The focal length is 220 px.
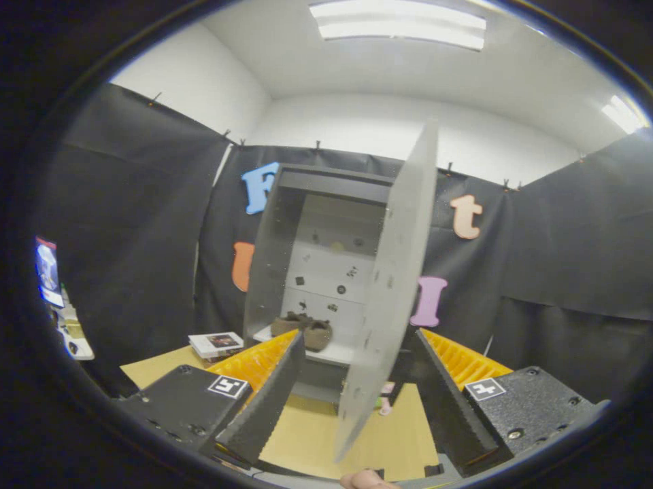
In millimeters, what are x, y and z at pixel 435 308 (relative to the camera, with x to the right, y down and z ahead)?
(586, 404, 1044)

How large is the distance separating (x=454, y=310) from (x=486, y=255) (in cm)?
41.0

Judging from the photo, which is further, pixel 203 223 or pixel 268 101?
pixel 268 101

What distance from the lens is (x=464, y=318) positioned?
0.984m

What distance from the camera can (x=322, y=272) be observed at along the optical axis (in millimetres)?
898

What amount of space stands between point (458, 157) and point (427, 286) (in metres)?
1.070

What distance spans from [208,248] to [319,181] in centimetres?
98.1

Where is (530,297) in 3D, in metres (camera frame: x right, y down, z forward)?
(0.968, 0.303, 0.674)

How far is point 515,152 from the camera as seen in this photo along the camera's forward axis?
44.40 inches

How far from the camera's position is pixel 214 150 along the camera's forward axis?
3.813 ft

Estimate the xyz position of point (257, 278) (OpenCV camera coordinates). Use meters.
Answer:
(-0.227, 0.124, 0.683)

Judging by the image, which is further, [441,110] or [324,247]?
[441,110]

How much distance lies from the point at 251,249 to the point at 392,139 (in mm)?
1315

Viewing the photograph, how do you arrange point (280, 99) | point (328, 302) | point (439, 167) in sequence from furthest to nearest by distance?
1. point (280, 99)
2. point (439, 167)
3. point (328, 302)

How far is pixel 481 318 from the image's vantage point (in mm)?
946

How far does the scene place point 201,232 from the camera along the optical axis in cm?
126.7

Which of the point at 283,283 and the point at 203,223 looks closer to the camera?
the point at 283,283

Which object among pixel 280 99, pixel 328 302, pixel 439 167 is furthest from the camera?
pixel 280 99

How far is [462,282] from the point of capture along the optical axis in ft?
3.368

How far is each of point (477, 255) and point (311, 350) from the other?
1.027 meters

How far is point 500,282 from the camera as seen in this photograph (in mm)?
946

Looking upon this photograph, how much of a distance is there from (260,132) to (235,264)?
143.6 cm

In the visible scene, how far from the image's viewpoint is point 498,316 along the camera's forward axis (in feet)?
2.939
